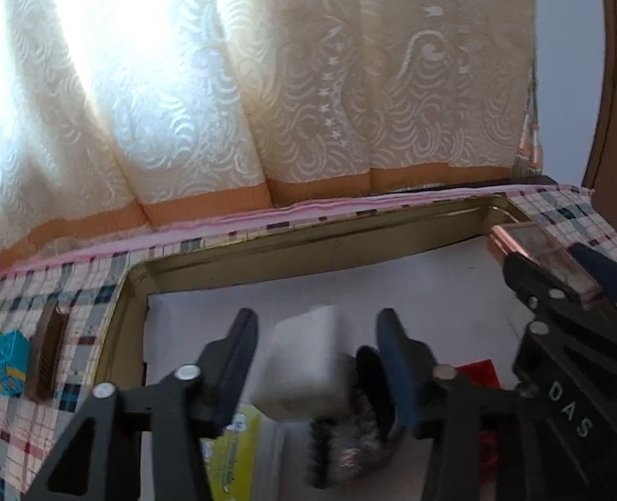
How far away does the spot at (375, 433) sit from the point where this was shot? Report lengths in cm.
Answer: 9.9
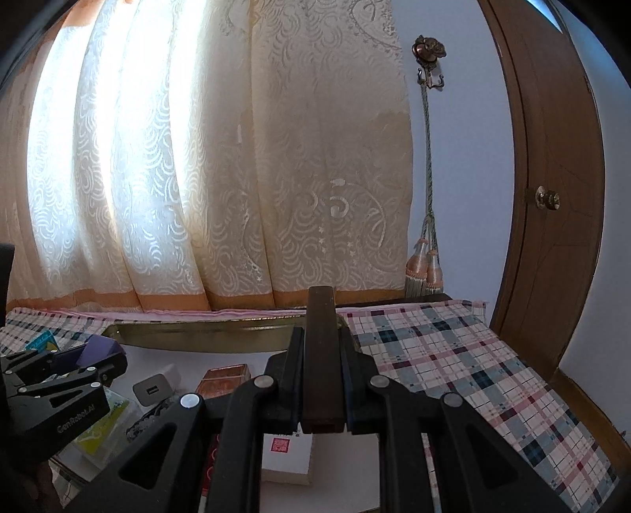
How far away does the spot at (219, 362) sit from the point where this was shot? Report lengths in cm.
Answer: 23.6
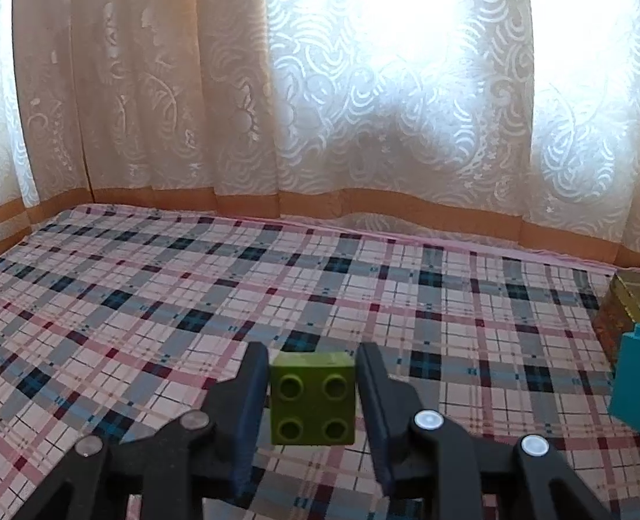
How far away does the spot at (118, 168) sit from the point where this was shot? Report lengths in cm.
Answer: 43.1
